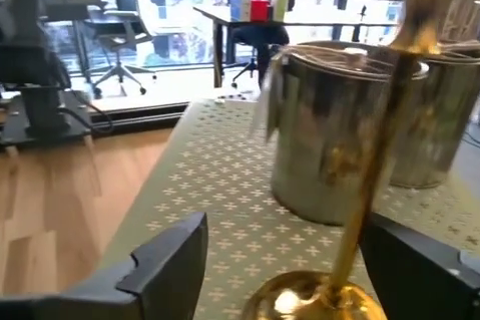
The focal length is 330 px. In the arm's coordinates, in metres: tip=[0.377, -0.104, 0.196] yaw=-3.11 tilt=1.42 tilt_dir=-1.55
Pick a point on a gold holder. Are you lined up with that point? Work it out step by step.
Gold holder: at (309, 309)
Spot straight below the gripper: (279, 304)
Error right in the picture ≈ 0.011 m
Error up in the picture ≈ -0.004 m
Picture right, in the arm's axes = (cos(yaw), sin(yaw)) = (cos(-3.11), sin(-3.11)) = (-1.000, -0.032)
Picture up, in the arm's axes = (-sin(yaw), cos(yaw)) = (0.032, -1.000)
Move = error right · picture right + error up · picture up = 0.011 · (-1.000, -0.032) + (-0.004) · (0.032, -1.000) = (-0.011, 0.004) m
Goal = tip + move = (0.377, -0.104) + (-0.011, 0.004) = (0.366, -0.100) m
Distance to move = √((-0.011)² + 0.004²) = 0.012 m
Lined up (within 0.02 m)? 0.012 < 0.02, so yes
